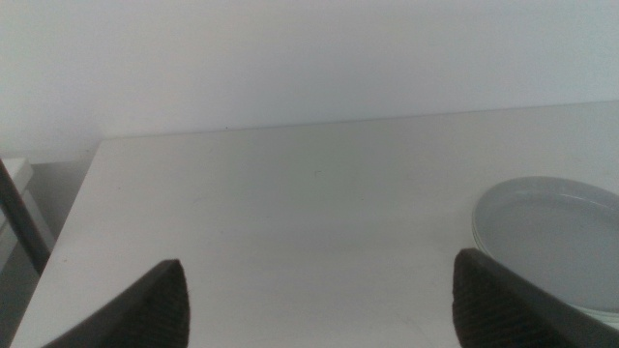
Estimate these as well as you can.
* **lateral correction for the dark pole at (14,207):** Left.
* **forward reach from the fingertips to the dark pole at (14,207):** 270 millimetres.
